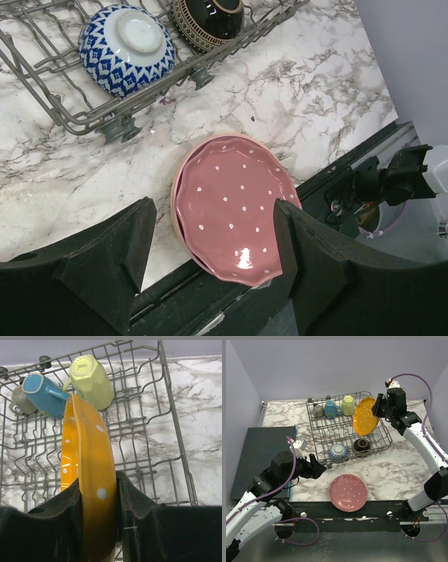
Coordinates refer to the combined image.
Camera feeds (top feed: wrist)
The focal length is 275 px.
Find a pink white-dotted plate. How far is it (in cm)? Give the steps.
Pixel: (234, 210)
Opposite edges: (214, 276), (252, 139)
Span in the image = √((252 − 214)² + (276 − 139)²) = 142 px
Actual span ≈ 19.9 cm
Depth = focal length × actual span / span in the image = 275 × 19.9 / 142 = 38.5 cm
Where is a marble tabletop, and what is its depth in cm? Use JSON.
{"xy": [301, 91], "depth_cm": 52.6}
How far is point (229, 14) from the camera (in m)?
0.367
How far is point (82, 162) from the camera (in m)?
0.317
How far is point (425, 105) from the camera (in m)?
0.681
